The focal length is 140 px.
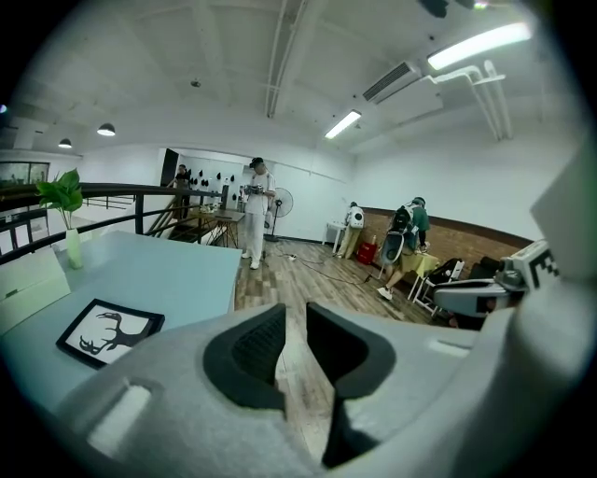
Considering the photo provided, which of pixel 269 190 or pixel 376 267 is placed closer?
pixel 269 190

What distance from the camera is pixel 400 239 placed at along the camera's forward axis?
1818 millimetres

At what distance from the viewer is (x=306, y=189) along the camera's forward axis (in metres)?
3.992

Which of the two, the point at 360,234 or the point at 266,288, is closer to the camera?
the point at 266,288

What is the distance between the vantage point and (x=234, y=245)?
8.976 feet

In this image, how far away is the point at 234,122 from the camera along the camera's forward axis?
117.46 inches

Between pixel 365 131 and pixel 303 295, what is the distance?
12.702 ft

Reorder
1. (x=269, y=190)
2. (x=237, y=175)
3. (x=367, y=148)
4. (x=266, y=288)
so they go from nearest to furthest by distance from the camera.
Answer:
(x=266, y=288)
(x=269, y=190)
(x=367, y=148)
(x=237, y=175)

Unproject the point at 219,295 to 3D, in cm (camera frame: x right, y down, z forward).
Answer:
(-20.9, 16.3, 32.9)

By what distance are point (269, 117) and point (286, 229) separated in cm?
326.0

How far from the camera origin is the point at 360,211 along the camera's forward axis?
10.694 ft

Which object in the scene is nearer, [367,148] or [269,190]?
[269,190]

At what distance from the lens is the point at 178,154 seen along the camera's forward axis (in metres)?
3.603

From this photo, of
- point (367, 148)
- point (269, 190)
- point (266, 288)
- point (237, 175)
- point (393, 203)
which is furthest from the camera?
point (237, 175)

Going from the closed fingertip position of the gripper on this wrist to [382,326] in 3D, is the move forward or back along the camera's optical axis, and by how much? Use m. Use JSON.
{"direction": "back", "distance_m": 0.056}

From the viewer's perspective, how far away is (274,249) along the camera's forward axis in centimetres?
307.1

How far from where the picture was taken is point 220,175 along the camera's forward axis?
15.417 ft

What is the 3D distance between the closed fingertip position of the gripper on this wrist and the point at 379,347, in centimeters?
7.4

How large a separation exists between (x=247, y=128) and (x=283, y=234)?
316.4 centimetres

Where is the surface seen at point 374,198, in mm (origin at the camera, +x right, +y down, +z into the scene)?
(2027, -966, 3386)

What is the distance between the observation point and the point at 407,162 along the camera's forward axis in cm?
248.6

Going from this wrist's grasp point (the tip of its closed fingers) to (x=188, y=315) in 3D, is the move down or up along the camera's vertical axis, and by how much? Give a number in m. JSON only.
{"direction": "down", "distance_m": 0.121}

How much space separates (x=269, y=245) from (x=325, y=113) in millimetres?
3473

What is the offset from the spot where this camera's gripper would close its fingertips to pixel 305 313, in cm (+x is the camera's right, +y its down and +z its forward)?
(6.9, 75.8, 122.6)

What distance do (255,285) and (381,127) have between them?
4.010m

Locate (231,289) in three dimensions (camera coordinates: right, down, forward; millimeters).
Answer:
(-191, 160, 368)

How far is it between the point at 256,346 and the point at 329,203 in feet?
14.487
